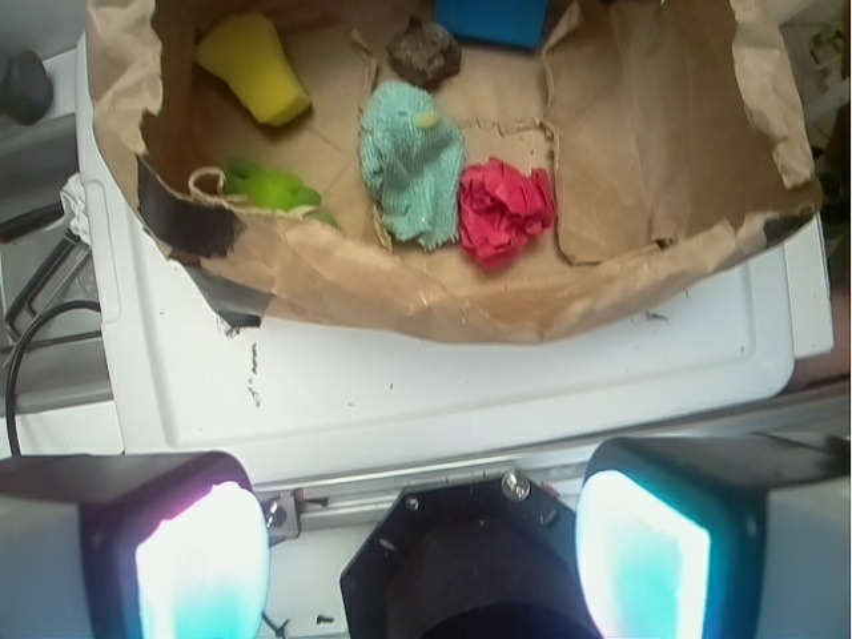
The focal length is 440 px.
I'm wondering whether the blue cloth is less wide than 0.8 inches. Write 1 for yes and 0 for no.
0
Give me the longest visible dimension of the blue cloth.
Around 3.0 inches.
